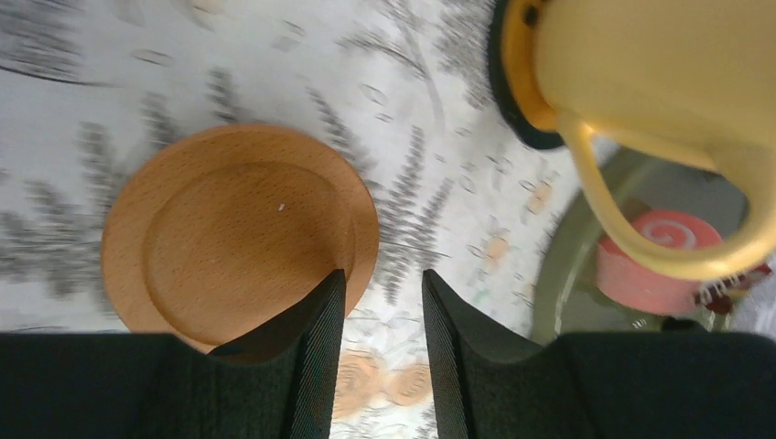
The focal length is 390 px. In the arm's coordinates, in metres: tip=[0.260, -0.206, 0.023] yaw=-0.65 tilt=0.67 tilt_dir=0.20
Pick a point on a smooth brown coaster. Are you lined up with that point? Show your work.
Smooth brown coaster: at (243, 215)
Spot straight below the gripper: (372, 262)
Gap right in the image ~ -0.046 m
Gap up in the image ~ 0.027 m
Image right, in the arm's axes = (cos(yaw), sin(yaw)) = (cos(-0.65), sin(-0.65)) = (0.796, -0.605)
Image up, in the arm's axes = (-sin(yaw), cos(yaw)) = (0.605, 0.796)
Move = gap right * image right + gap up * image up = -0.046 * (0.796, -0.605) + 0.027 * (0.605, 0.796) = (-0.020, 0.049) m
Target = tip + move = (0.260, -0.206) + (-0.020, 0.049) = (0.240, -0.157) m
Distance to move = sqrt((-0.020)**2 + 0.049**2) = 0.053 m
Lined up (within 0.02 m)? 0.053 >= 0.02, so no
